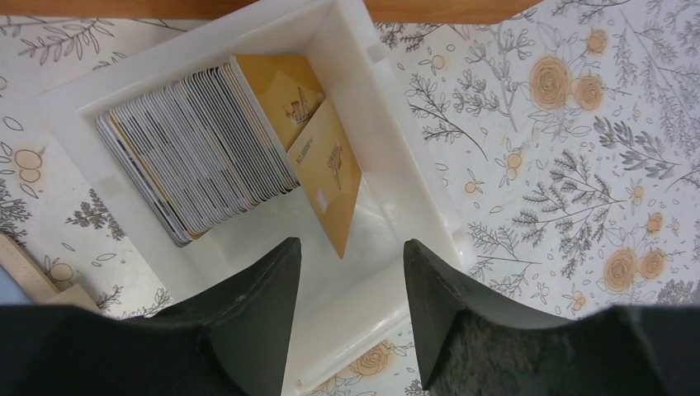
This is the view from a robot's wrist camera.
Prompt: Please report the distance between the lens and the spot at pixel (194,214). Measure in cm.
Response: 13.4 centimeters, roughly.

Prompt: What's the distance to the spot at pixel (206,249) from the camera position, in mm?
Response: Looks like 208 millimeters.

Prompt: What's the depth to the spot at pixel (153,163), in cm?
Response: Roughly 12.8 centimeters.

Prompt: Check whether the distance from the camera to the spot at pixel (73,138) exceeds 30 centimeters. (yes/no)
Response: no

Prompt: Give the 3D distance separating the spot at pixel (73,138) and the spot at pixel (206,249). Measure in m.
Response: Best guess: 0.104 meters.

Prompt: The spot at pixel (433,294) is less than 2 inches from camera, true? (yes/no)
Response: no

